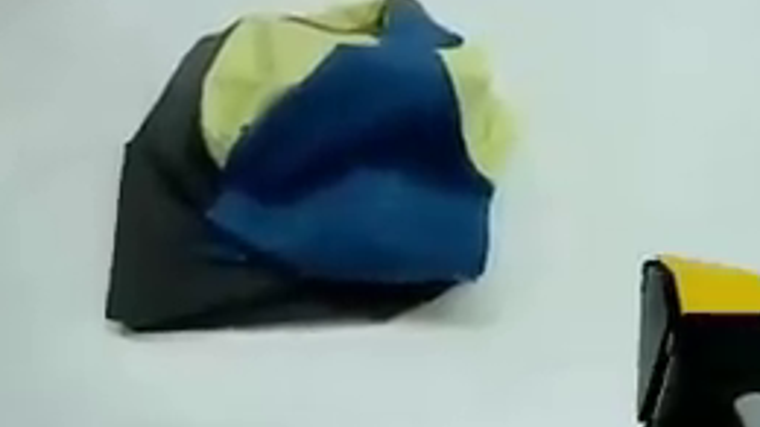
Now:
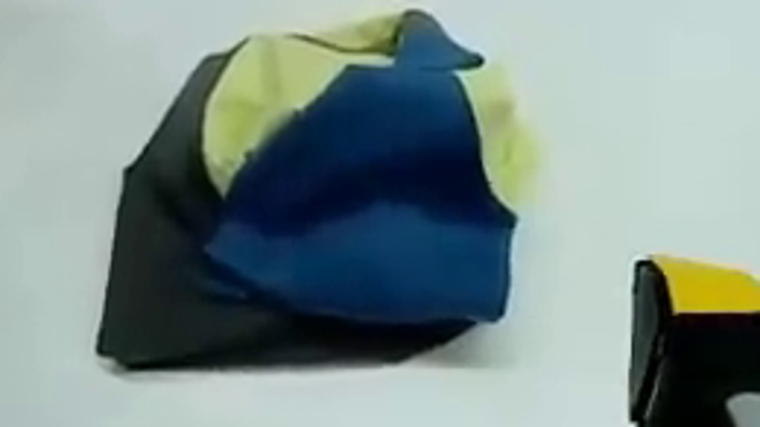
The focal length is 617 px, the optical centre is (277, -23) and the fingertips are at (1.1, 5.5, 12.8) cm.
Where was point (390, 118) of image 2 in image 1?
[377, 94]
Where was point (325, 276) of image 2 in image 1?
[319, 240]
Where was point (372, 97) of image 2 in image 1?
[361, 75]
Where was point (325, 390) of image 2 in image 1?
[320, 348]
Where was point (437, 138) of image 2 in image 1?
[420, 113]
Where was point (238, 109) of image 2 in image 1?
[234, 86]
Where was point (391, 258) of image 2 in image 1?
[380, 224]
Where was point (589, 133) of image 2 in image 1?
[564, 109]
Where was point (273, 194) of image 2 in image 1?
[269, 165]
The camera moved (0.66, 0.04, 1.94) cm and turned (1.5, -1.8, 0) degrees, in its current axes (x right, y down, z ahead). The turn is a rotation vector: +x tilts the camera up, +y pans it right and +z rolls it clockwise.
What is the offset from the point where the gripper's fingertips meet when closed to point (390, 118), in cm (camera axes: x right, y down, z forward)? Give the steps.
In image 1: (377, 94)
Lens distortion: small
With the camera's turn undone = (377, 94) rotated by (-1.5, 1.8, 0) degrees = (398, 112)
Shift in x = 398 − 390 = 8 px, too small to triangulate
Depth ≈ 25.0 cm
Right of the camera ≈ 4.7 cm
Down from the camera ≈ 5.9 cm
From the fingertips = (right, down, depth) − fingertips = (4.7, 5.9, 25.0) − (1.1, 5.5, 12.8) = (3.6, 0.4, 12.2) cm
Between the fingers? no
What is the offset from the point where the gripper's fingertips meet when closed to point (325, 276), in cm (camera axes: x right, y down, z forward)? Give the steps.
In image 1: (319, 240)
Lens distortion: too large to triangulate
Depth ≈ 22.9 cm
Right of the camera ≈ 2.0 cm
Down from the camera ≈ 12.1 cm
From the fingertips = (right, down, depth) − fingertips = (2.0, 12.1, 22.9) − (1.1, 5.5, 12.8) = (0.9, 6.6, 10.1) cm
Between the fingers? no
